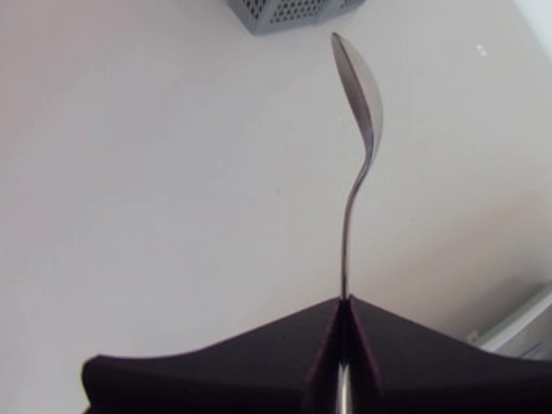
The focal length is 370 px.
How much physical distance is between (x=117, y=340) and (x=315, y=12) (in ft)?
0.932

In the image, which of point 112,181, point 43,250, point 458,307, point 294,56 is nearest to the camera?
point 43,250

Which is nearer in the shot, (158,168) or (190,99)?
(158,168)

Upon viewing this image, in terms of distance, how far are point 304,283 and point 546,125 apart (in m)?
0.442

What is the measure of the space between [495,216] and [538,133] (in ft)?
0.645

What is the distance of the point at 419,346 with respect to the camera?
5.7 centimetres

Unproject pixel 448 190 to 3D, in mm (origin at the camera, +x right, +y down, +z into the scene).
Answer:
(150, -15, 297)

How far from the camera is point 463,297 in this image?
0.265 meters

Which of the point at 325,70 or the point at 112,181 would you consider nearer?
the point at 112,181

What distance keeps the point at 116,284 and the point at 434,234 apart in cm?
23.4

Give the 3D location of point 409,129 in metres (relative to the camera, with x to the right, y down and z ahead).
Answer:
(0.116, -0.069, 0.304)

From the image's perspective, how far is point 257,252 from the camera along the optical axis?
225 mm

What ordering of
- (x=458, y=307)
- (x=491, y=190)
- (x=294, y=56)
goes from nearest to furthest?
(x=458, y=307) → (x=294, y=56) → (x=491, y=190)

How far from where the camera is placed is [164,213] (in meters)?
0.214

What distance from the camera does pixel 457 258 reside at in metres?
0.275

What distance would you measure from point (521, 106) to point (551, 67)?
0.802 feet

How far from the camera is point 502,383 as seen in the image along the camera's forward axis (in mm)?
33

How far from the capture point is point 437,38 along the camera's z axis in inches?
14.78

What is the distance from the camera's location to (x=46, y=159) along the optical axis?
0.198 meters

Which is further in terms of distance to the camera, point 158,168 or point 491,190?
point 491,190

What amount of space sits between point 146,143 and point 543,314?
0.386 m

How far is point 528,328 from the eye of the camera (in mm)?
278

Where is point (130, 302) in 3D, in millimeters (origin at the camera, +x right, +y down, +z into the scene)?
(-83, 52, 191)
